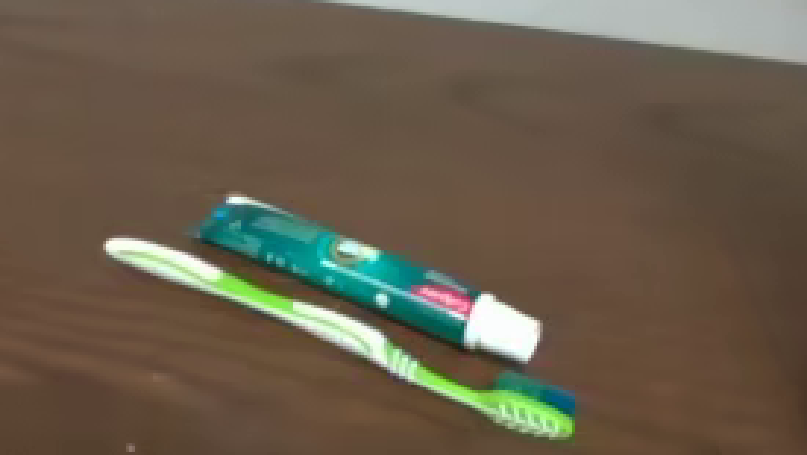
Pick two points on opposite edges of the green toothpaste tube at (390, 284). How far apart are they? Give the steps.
Real size ≈ 14.0 cm
Edge pixels: (215, 211), (535, 345)
Apparent size = √((535 − 215)² + (345 − 211)²) = 347 px
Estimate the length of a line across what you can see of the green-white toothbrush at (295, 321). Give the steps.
Real size ≈ 18.6 cm
Edge pixels: (106, 253), (572, 422)
Apparent size = √((572 − 106)² + (422 − 253)²) = 496 px
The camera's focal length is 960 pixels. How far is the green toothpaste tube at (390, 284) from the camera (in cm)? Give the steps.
Depth = focal length × real size / apparent size = 960 × 14.0 / 347 = 38.7 cm
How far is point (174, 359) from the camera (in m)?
0.334
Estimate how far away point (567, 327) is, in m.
0.374
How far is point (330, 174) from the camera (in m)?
0.447
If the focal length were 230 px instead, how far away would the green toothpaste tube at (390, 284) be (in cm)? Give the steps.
Depth = focal length × real size / apparent size = 230 × 14.0 / 347 = 9.3 cm
